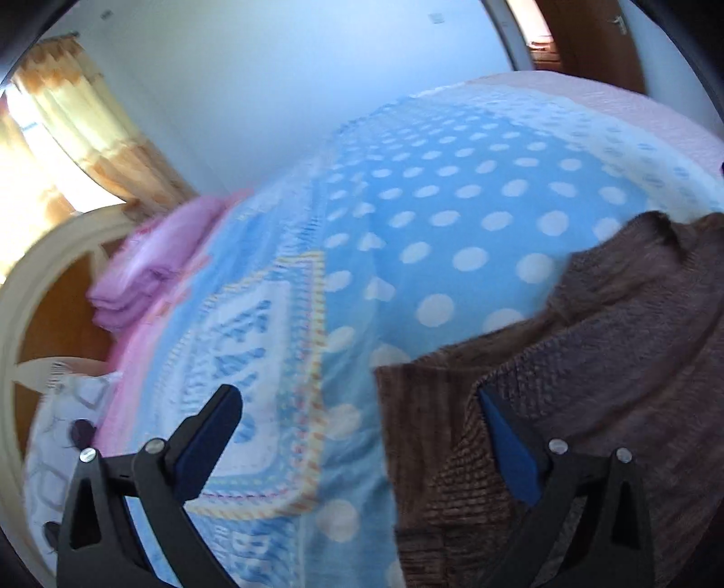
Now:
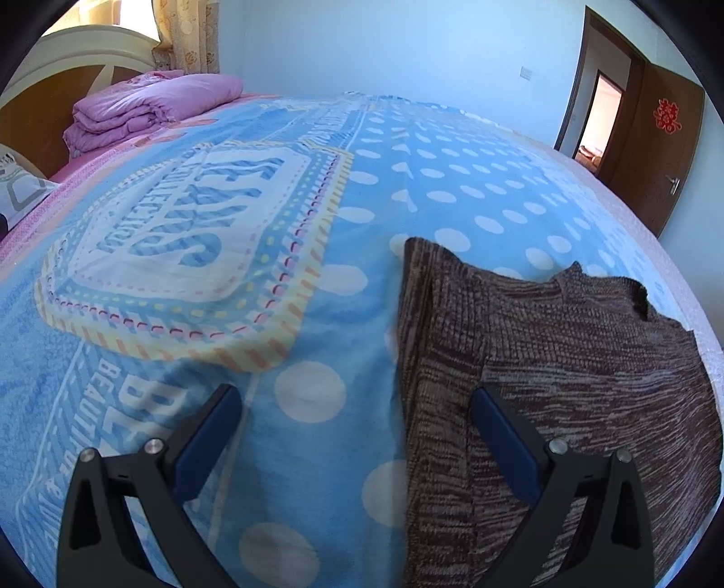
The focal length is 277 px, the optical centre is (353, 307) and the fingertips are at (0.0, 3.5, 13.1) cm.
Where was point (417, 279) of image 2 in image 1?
[386, 413]
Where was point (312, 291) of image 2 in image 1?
[322, 441]
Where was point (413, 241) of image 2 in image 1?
[375, 373]
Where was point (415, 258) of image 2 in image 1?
[381, 391]
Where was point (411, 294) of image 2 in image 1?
[385, 428]
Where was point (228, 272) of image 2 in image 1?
[266, 442]
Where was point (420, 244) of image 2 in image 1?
[382, 375]
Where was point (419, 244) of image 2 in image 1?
[381, 375]
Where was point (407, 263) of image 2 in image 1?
[380, 394]
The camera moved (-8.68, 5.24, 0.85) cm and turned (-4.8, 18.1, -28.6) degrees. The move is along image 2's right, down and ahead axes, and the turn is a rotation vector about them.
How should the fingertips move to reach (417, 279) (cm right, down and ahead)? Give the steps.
Same point in image 1: (386, 413)
Lens distortion: small
Corrected for the turn = (386, 413) rotated by (4.8, -18.1, 28.6) degrees = (251, 373)
Disparity in x = 251 - 417 = -166 px
Pixels from centre = 251 - 353 = -102 px
Depth = (focal length * move right - pixels from centre * move ahead) / disparity = (277 * (-8.68) - (-102) * 0.85) / (-166) = (-2404.36 - (-86.7)) / (-166) = -2317.66 / (-166) = 14.0 cm
Right of the camera = (x - centre x) * depth / focal length = (417 - 353) * 14.0 / 277 = 3.2 cm
Down from the camera = (y - centre y) * depth / focal length = (279 - 307) * 14.0 / 277 = -1.4 cm
From the fingertips = (right, down, depth) - fingertips = (3.2, -1.4, 14.0) - (0.0, 3.5, 13.1) = (3.2, -4.9, 0.9) cm
Would the fingertips close on that exact spot? no
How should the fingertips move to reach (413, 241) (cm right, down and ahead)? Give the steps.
Same point in image 1: (375, 373)
Lens distortion: small
Corrected for the turn = (375, 373) rotated by (4.8, -18.1, 28.6) degrees = (260, 332)
Disparity in x = 260 - 413 = -153 px
Pixels from centre = 260 - 353 = -93 px
Depth = (focal length * move right - pixels from centre * move ahead) / disparity = (277 * (-8.68) - (-93) * 0.85) / (-153) = (-2404.36 - (-79.05)) / (-153) = -2325.31 / (-153) = 15.2 cm
Right of the camera: about 3.4 cm
Down from the camera: about -3.8 cm
From the fingertips = (right, down, depth) - fingertips = (3.4, -3.8, 15.2) - (0.0, 3.5, 13.1) = (3.4, -7.3, 2.1) cm
Would the fingertips close on that exact spot? no
